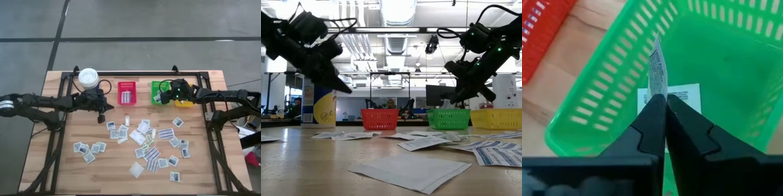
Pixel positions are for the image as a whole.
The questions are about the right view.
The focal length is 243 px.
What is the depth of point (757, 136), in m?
0.117
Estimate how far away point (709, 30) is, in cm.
19.6
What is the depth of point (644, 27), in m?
0.182
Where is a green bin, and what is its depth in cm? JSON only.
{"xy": [759, 8], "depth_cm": 15.6}
